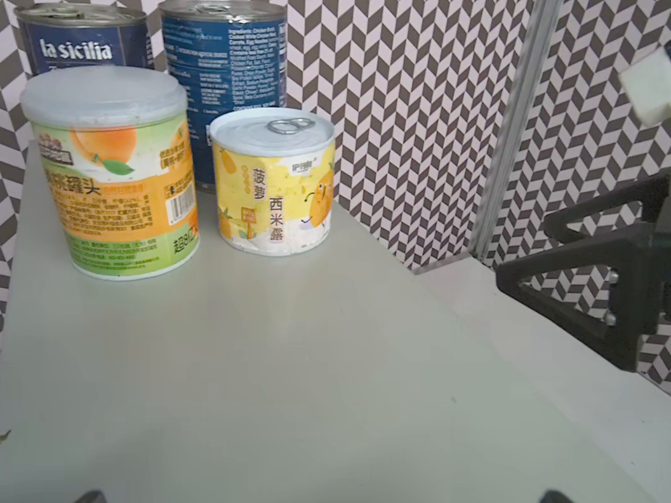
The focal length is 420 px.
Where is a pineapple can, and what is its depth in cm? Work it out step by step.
Pixel: (273, 145)
Opposite edges: (216, 181), (334, 181)
Span in pixels = 334 - 216 = 118 px
True span: about 7.2 cm
Depth = focal length * true span / span in pixels = 420 * 7.2 / 118 = 25.6 cm
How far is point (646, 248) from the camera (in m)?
0.19
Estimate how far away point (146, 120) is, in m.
0.20
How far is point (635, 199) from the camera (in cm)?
28.1
